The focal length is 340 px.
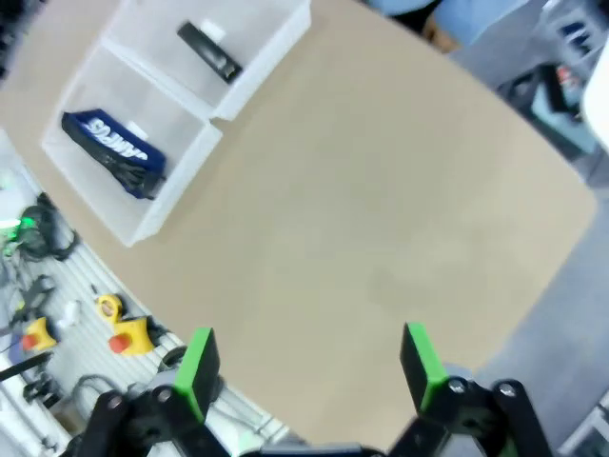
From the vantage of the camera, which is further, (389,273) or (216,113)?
(389,273)

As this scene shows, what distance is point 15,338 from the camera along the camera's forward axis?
29.69 inches

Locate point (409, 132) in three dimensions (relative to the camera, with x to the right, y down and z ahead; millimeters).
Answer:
(140, -137, 436)

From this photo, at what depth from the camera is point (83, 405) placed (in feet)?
2.521

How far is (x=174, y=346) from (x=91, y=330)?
0.256 meters

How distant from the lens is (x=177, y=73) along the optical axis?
487mm

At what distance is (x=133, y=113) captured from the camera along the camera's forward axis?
0.506 m

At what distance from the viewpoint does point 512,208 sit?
418 millimetres

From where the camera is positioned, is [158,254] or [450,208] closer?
[450,208]

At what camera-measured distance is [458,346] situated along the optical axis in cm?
44.9

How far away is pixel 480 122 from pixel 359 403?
17.56 inches

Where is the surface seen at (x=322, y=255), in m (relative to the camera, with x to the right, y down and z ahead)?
(0.023, 0.028, 0.474)

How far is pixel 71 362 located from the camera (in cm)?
75.5

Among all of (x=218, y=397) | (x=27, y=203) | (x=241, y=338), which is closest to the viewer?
(x=241, y=338)

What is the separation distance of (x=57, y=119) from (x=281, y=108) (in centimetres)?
39.7

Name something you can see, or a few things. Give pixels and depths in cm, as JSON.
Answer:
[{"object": "navy zippered pouch", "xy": [115, 153], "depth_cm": 42.1}, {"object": "black stapler", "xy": [211, 49], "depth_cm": 42.9}]

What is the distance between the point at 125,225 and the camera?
475 mm

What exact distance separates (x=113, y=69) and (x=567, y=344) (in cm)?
188.5
